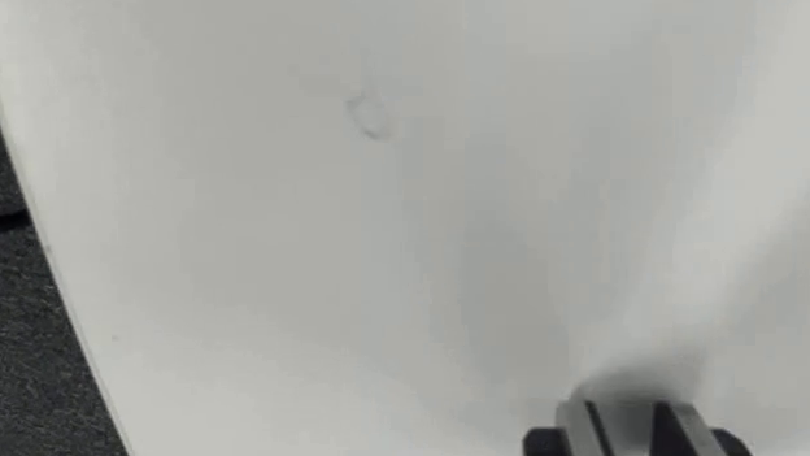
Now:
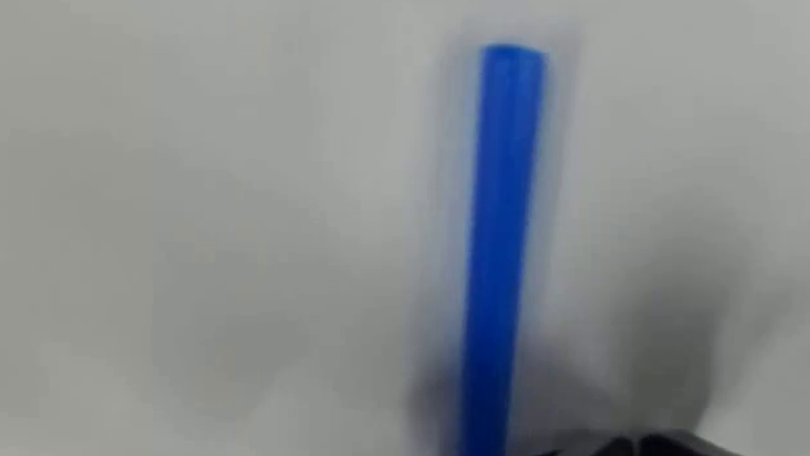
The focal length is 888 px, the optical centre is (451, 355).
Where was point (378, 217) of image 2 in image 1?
out of view
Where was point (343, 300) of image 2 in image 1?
out of view
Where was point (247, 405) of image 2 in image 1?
out of view
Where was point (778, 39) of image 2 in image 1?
out of view
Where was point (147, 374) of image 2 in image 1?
out of view
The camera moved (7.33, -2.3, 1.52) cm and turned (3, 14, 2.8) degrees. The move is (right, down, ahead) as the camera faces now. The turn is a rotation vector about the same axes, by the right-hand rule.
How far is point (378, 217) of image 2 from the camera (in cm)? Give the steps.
Match in image 1: out of view, so can't triangulate
Depth by eye ≈ 13.0 cm
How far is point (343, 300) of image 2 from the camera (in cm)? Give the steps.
Match in image 1: out of view, so can't triangulate
Depth by eye ≈ 13.6 cm
